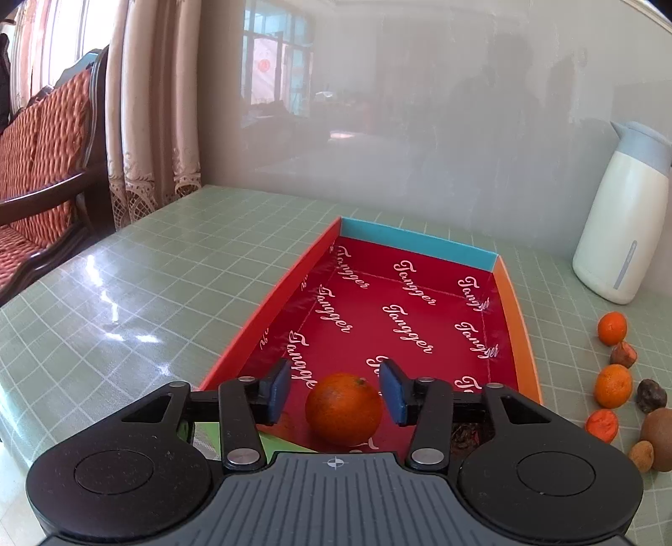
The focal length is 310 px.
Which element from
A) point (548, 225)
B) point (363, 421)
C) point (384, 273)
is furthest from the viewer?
point (548, 225)

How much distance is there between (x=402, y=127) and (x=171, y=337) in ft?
1.46

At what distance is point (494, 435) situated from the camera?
6.5 centimetres

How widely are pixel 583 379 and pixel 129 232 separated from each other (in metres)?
0.57

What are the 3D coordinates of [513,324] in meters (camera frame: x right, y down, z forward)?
(0.129, 0.025, 0.201)

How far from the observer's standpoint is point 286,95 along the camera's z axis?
0.48 metres

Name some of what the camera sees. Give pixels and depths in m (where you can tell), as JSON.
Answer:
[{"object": "red-cushioned wooden chair", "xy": [42, 147]}, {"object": "mandarin", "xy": [343, 408], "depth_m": 0.142}, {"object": "long red box", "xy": [420, 303], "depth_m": 0.291}]

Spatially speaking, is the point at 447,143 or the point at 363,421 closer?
the point at 363,421

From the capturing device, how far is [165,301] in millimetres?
261

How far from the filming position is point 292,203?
49.7 cm

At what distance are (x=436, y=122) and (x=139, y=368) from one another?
19.68 inches

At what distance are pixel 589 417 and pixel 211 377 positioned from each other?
10.13 inches

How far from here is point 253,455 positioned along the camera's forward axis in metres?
0.06

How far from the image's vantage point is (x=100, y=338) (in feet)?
0.69

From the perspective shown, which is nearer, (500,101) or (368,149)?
(500,101)

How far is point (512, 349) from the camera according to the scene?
19.1 centimetres

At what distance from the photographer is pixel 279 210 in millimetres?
464

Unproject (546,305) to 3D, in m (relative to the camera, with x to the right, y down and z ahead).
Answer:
(0.250, 0.017, 0.310)
